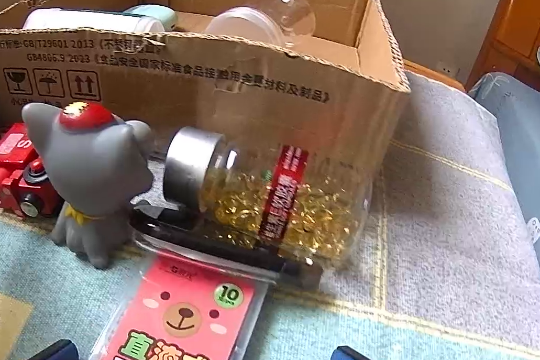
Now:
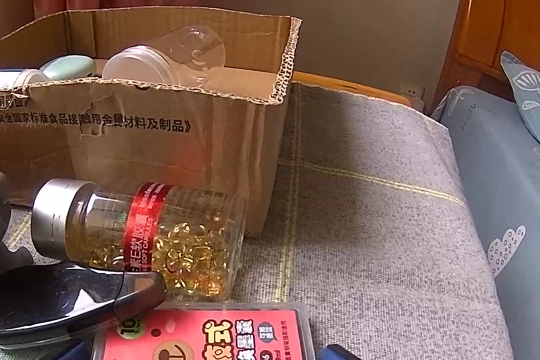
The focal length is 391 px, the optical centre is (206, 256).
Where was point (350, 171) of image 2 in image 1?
[422, 149]
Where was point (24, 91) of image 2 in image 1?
[160, 38]
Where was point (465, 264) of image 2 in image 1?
[518, 248]
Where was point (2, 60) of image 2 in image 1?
[83, 2]
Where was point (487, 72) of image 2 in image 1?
[523, 62]
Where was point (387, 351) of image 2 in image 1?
[464, 313]
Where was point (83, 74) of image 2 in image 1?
[167, 25]
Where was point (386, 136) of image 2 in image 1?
[448, 120]
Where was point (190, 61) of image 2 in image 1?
[286, 27]
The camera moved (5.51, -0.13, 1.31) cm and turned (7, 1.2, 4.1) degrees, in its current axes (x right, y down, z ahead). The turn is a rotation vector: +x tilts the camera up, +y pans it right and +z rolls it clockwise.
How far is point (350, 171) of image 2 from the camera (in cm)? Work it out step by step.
In image 1: (422, 149)
Lens distortion: too large to triangulate
Depth by eye ~ 26.0 cm
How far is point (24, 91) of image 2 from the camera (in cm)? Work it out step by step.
In image 1: (160, 38)
Lens distortion: too large to triangulate
Depth by eye ~ 16.0 cm
